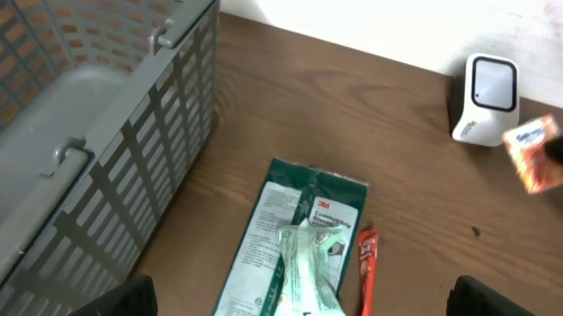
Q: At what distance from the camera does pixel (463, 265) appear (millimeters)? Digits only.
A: 470
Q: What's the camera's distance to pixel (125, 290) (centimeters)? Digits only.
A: 8.6
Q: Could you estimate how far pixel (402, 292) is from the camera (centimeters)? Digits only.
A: 44.6
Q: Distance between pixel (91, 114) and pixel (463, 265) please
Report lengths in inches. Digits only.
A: 21.6
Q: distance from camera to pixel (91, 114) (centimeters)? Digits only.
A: 52.5
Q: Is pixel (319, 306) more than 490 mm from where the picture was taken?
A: No.
